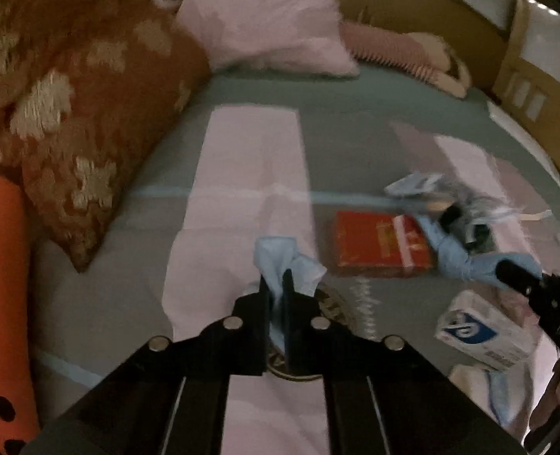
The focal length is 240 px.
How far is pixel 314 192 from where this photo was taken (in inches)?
9.77

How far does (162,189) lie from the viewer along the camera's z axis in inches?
9.11

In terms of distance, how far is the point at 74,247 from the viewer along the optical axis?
0.159 m

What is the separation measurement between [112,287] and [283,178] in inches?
8.00

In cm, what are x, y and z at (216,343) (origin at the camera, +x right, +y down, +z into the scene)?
(-2.1, 3.8, 6.9)

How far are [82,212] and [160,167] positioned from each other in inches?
4.49

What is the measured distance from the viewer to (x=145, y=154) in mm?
238

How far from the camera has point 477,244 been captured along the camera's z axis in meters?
0.170

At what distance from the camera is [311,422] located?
127 mm

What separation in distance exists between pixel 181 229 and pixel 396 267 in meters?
0.194

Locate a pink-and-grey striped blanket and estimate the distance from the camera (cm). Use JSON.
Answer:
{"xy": [246, 170], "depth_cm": 25.7}

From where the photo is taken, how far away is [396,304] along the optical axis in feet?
0.605

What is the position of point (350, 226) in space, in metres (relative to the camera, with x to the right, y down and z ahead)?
(0.061, -0.001, 0.201)

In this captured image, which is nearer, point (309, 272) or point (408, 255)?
point (309, 272)

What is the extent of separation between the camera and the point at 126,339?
0.473 feet

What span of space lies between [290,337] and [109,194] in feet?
0.691

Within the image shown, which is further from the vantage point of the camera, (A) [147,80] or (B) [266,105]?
(B) [266,105]

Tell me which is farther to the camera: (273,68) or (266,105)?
(273,68)
